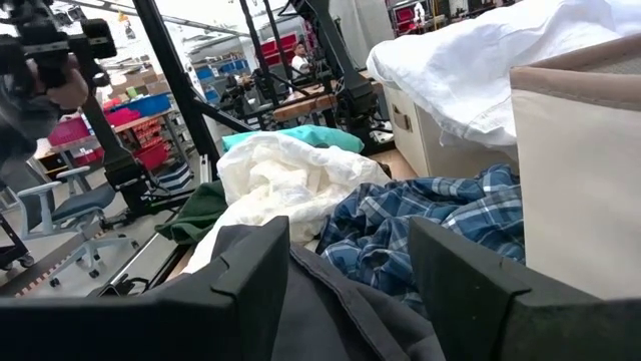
[request] How far is the plaid shirt at (475, 206) laterally from where the fingertips are? Answer in a sentence.
[reply] Compared with the fingertips, the plaid shirt at (475, 206) sits off to the side by 119 millimeters to the right.
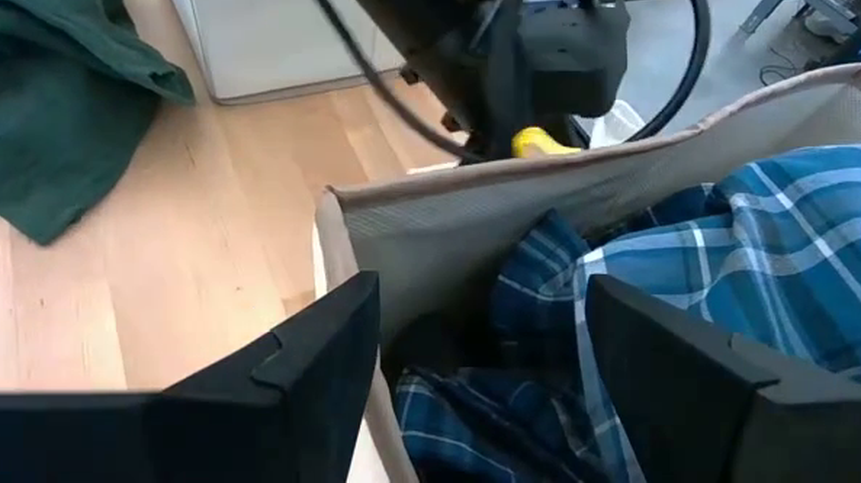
[request] How far is the dark green garment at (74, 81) laterally from where the fingertips are? Answer in a sentence.
[reply] Compared with the fingertips, the dark green garment sits off to the side by 287 millimeters to the left.
